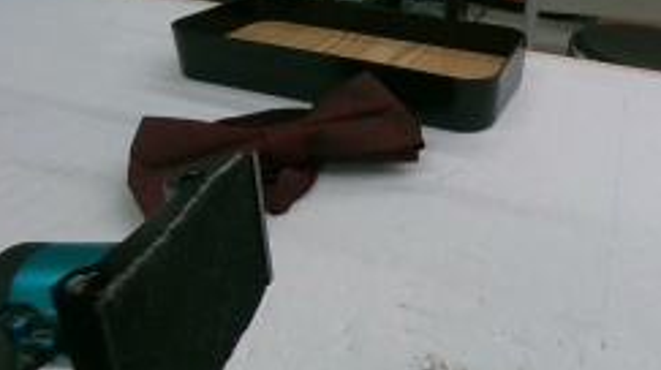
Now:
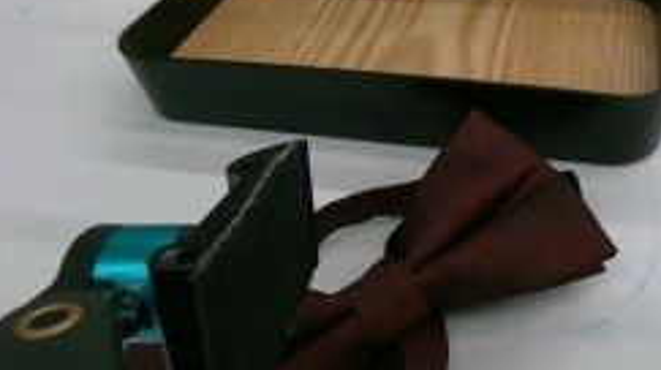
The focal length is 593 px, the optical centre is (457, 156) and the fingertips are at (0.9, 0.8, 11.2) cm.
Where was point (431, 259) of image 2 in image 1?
[314, 123]
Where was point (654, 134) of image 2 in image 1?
[488, 119]
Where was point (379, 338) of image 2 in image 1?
[274, 156]
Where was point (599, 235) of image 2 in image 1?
[416, 134]
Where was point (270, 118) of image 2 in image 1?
[251, 83]
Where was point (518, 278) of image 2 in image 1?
[360, 142]
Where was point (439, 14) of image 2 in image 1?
[380, 51]
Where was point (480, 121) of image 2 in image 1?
[368, 76]
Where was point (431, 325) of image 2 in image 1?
[307, 165]
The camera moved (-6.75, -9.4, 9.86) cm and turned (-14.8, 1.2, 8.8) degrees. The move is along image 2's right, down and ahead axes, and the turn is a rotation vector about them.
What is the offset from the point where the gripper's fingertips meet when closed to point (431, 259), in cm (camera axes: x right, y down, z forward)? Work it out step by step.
Match in image 1: (314, 123)
Lens distortion: small
Corrected for the turn = (314, 123) rotated by (14.8, -1.2, -8.8) degrees = (278, -11)
Parallax in y = -11 - 259 = -270 px
Pixels from centre = -11 - 156 = -167 px
Depth = (focal length * move down - pixels from centre * move ahead) / parallax = (593 * (-9.4) - (-167) * 9.86) / (-270) = (-5574.2 - (-1646.62)) / (-270) = -3927.58 / (-270) = 14.5 cm
Right of the camera = (x - centre x) * depth / focal length = (431 - 457) * 14.5 / 593 = -0.6 cm
Down from the camera = (y - centre y) * depth / focal length = (259 - 156) * 14.5 / 593 = 2.5 cm
Offset = (right, down, depth) - fingertips = (-0.6, 2.5, 14.5) - (0.9, 0.8, 11.2) = (-1.5, 1.7, 3.3) cm
Would the fingertips close on that exact spot? no
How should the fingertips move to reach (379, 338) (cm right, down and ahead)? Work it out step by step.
Match in image 1: (274, 156)
Lens distortion: small
Corrected for the turn = (274, 156) rotated by (14.8, -1.2, -8.8) degrees = (245, 30)
Parallax in y = 30 - 338 = -308 px
Pixels from centre = 30 - 156 = -126 px
Depth = (focal length * move down - pixels from centre * move ahead) / parallax = (593 * (-9.4) - (-126) * 9.86) / (-308) = (-5574.2 - (-1242.36)) / (-308) = -4331.84 / (-308) = 14.1 cm
Right of the camera = (x - centre x) * depth / focal length = (379 - 457) * 14.1 / 593 = -1.9 cm
Down from the camera = (y - centre y) * depth / focal length = (338 - 156) * 14.1 / 593 = 4.3 cm
Offset = (right, down, depth) - fingertips = (-1.9, 4.3, 14.1) - (0.9, 0.8, 11.2) = (-2.8, 3.5, 2.9) cm
Would the fingertips close on that exact spot? no
